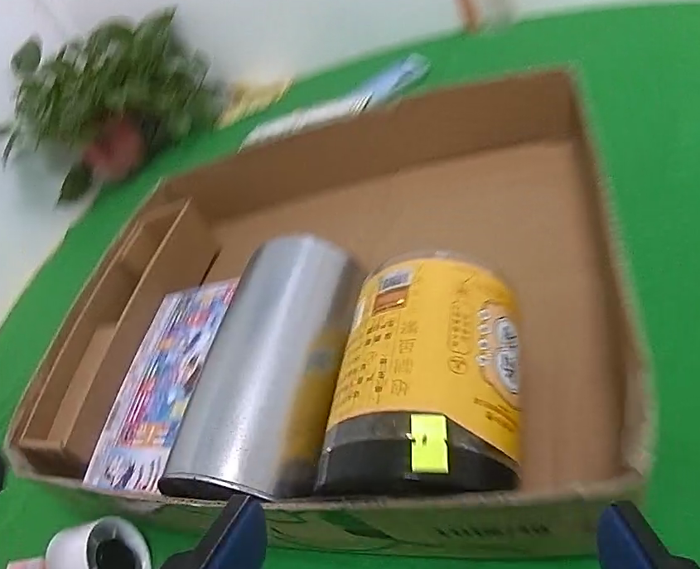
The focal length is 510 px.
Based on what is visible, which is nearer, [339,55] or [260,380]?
[260,380]

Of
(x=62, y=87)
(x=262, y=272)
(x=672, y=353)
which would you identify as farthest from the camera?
(x=62, y=87)

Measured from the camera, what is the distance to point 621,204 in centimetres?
32.9

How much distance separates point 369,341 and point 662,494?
14.9 cm

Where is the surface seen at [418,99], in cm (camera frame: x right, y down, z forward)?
(5.6, -16.4, 42.9)

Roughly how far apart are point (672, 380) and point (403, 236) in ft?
0.745

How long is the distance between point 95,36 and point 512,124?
0.864 metres

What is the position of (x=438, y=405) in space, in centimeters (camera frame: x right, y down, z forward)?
(3.1, 4.3, 17.7)

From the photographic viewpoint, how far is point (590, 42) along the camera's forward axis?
587 mm

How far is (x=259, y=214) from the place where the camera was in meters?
0.543

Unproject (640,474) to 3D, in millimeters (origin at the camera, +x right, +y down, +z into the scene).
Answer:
(88, 56, 130)

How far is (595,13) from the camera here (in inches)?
26.95

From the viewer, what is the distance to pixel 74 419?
331mm

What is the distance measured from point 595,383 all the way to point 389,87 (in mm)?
559

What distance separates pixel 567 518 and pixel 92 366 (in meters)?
0.387

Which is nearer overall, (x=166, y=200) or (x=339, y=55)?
(x=166, y=200)

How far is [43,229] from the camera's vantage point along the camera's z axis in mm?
962

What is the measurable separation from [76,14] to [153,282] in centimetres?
96.8

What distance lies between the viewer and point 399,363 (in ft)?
0.628

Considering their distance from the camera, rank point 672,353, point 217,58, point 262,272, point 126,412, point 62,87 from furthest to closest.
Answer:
point 217,58 → point 62,87 → point 126,412 → point 262,272 → point 672,353

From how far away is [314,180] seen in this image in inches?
20.23

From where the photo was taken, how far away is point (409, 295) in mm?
216

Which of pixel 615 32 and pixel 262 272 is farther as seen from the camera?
pixel 615 32
